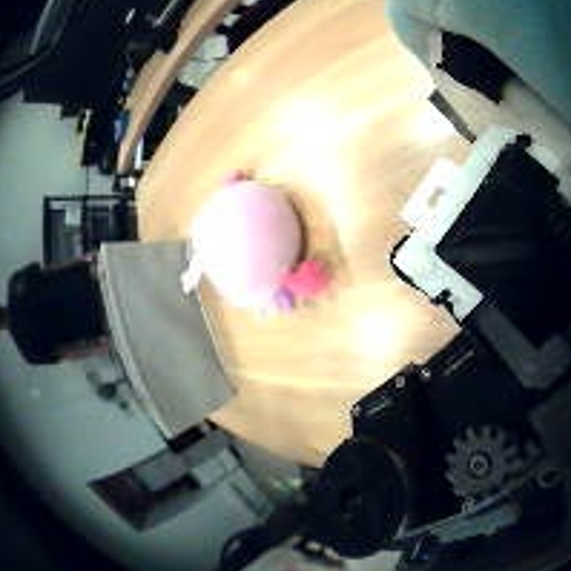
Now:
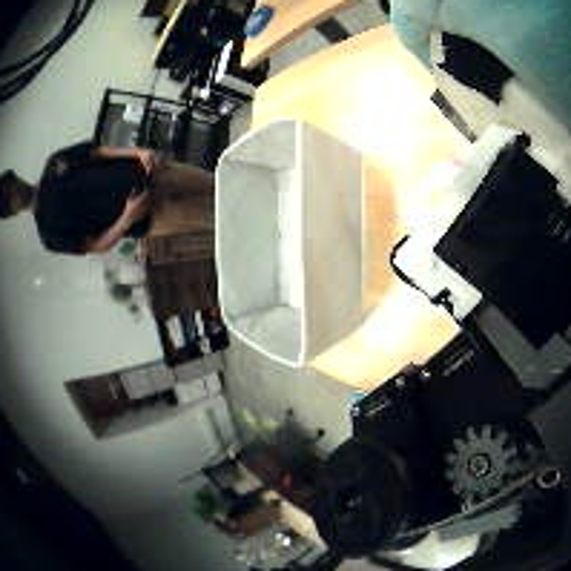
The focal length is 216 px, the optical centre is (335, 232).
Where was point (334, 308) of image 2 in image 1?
[187, 388]
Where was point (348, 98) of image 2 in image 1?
[174, 190]
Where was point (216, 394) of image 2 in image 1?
[234, 469]
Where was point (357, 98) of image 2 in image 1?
[178, 189]
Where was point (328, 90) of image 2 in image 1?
[165, 184]
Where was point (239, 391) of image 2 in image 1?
[255, 460]
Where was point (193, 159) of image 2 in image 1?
hidden
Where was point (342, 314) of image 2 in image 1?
[201, 391]
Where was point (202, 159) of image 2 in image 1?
hidden
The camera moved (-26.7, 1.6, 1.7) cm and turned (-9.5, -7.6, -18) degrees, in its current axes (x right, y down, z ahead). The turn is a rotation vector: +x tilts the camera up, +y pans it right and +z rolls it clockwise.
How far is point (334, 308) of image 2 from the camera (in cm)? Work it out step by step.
In image 1: (187, 388)
Lens distortion: too large to triangulate
Estimated depth ≈ 31.0 cm
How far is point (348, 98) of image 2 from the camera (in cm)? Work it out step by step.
In image 1: (174, 190)
Lens distortion: too large to triangulate
Estimated depth ≈ 39.2 cm
